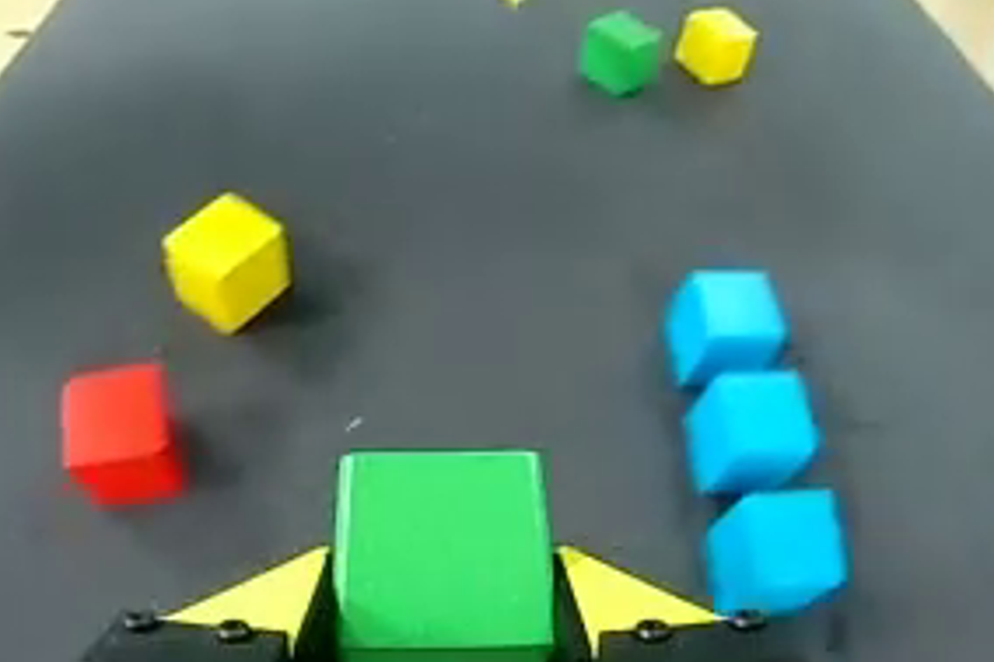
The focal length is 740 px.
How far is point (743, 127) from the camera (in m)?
0.365
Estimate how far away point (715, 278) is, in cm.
25.2
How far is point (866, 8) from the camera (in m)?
0.502
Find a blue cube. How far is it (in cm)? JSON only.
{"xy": [722, 323], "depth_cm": 23.9}
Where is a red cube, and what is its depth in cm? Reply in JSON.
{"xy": [117, 429], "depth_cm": 19.3}
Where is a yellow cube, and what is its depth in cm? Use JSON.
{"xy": [225, 253], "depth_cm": 23.9}
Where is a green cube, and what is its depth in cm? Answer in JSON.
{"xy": [442, 576], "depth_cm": 9.0}
